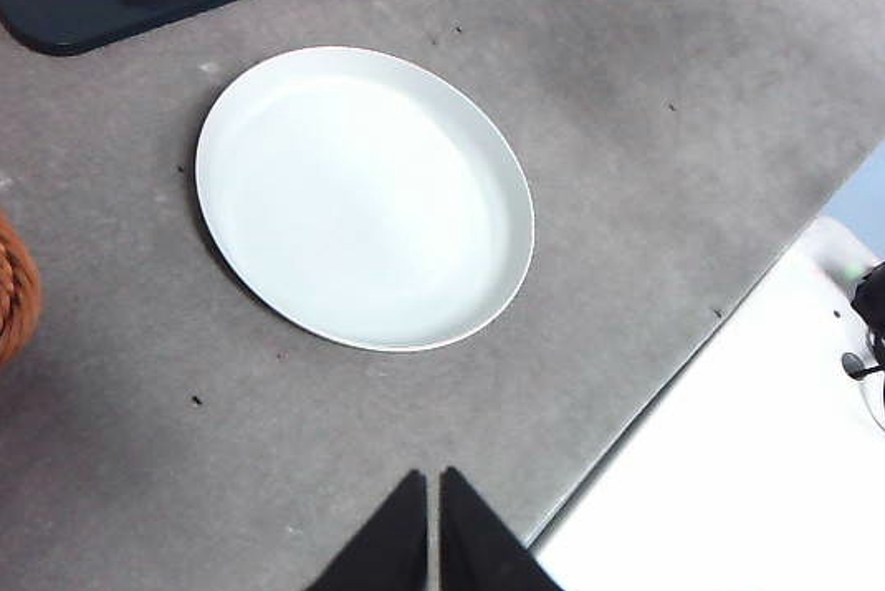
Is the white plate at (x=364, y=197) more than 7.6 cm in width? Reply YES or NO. YES
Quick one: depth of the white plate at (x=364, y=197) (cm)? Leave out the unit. 41.6
